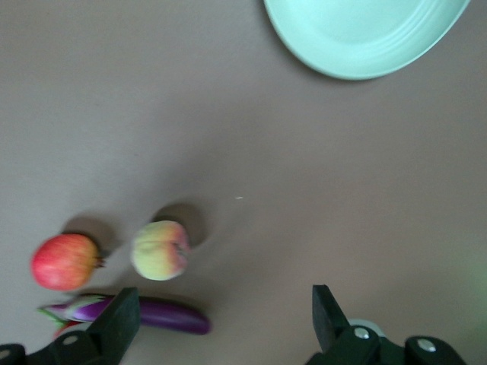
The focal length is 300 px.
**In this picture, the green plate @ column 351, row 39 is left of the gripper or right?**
right

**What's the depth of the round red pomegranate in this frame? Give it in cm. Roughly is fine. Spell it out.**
thirty-seven centimetres

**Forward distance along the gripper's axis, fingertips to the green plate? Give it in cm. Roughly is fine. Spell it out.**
nineteen centimetres

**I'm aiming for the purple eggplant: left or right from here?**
left

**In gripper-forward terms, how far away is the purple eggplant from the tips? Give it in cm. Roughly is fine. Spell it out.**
twenty-eight centimetres

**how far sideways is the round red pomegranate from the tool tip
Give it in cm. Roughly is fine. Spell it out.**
left twenty-two centimetres

